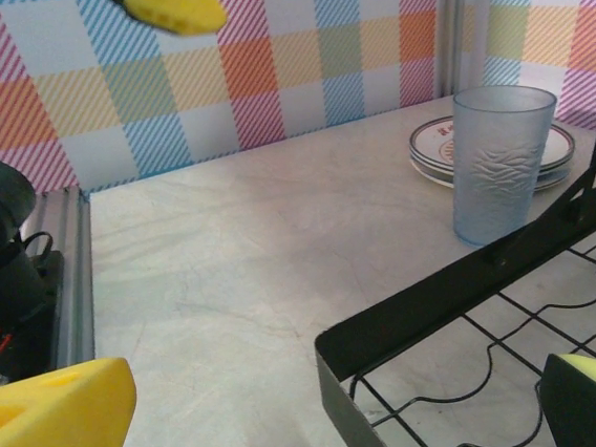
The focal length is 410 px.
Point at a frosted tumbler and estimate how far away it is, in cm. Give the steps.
Pixel: (502, 122)
Edges: (455, 165), (540, 166)
Apparent span = sqrt((540 - 455)^2 + (166 - 165)^2) = 85 px
Actual span: about 7.0 cm
Distance from the camera = focal length * actual span / apparent span = 410 * 7.0 / 85 = 33.8 cm
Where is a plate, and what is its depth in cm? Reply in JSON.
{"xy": [432, 143], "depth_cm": 57.3}
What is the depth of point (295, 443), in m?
0.255
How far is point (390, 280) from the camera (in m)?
0.376
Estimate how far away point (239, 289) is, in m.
0.388
